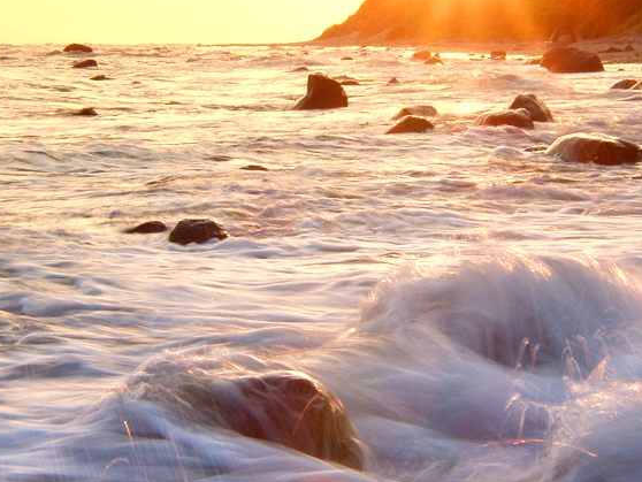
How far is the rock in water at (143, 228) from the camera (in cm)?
663.7
